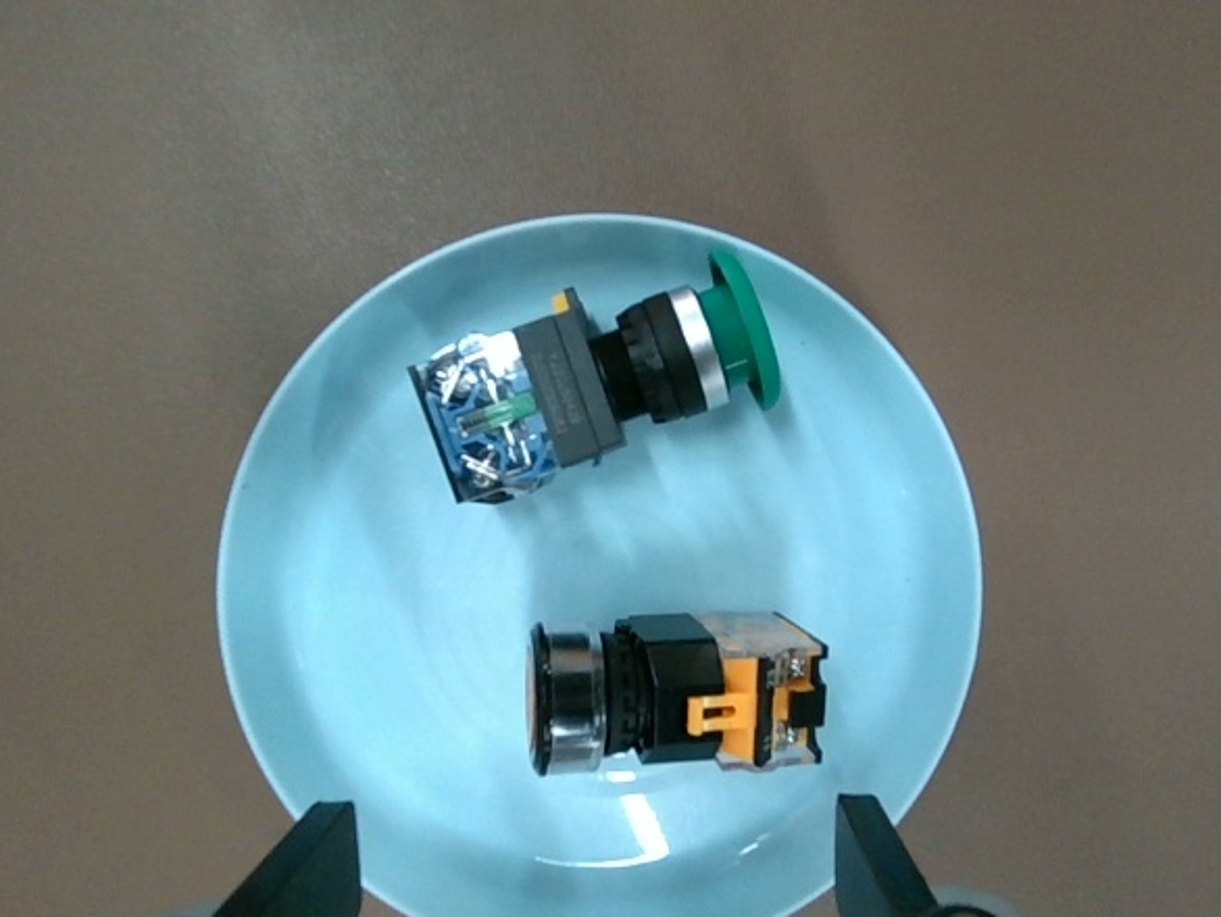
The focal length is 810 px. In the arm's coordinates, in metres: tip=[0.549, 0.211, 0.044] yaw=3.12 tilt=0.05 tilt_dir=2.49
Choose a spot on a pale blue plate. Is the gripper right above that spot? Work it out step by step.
Pale blue plate: pixel (357, 628)
Spot straight below the gripper: (603, 781)
Offset right in the picture ≈ -0.064 m
Offset up in the picture ≈ 0.028 m
Picture right, in the arm's axes = (cos(yaw), sin(yaw)) = (cos(3.12), sin(3.12)) = (-1.000, 0.022)
Picture up, in the arm's axes = (-sin(yaw), cos(yaw)) = (-0.022, -1.000)
Move = offset right · picture right + offset up · picture up = -0.064 · (-1.000, 0.022) + 0.028 · (-0.022, -1.000) = (0.063, -0.029) m
Target = tip + move = (0.549, 0.211) + (0.063, -0.029) = (0.612, 0.182) m
Distance to move = √(0.063² + (-0.029)²) = 0.069 m
Lined up (within 0.02 m)? 0.069 ≥ 0.02, so no
